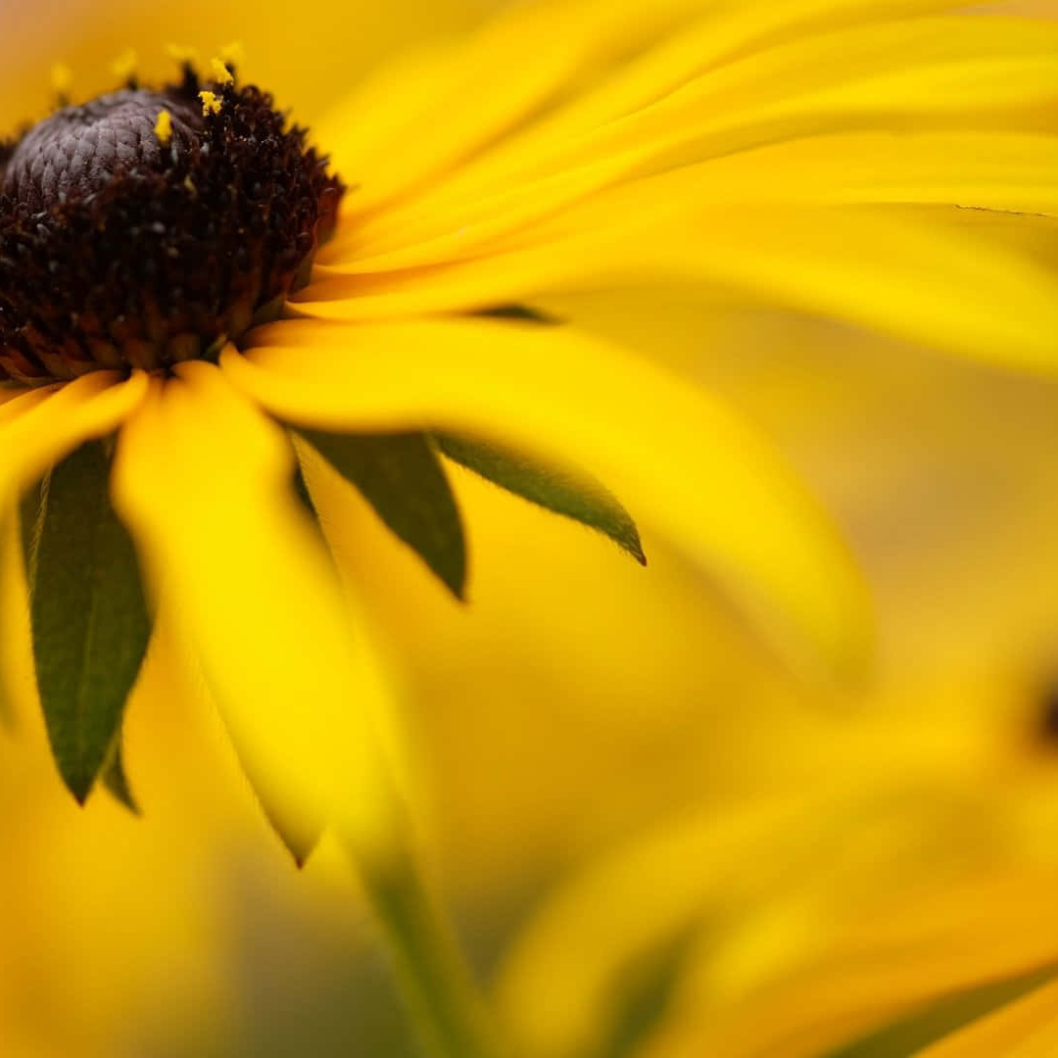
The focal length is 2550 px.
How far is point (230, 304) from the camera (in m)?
0.097
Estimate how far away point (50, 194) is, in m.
0.101
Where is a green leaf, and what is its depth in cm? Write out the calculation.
Location: (83, 618)
Edges: (83, 445), (83, 802)
Size in the image = 802 - 445 = 357 px
True size: about 1.2 cm
Distance = focal length * true size / size in the image = 2550 * 1.2 / 357 = 8.6 cm
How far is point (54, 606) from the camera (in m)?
0.087
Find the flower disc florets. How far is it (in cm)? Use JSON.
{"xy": [128, 230], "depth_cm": 9.9}
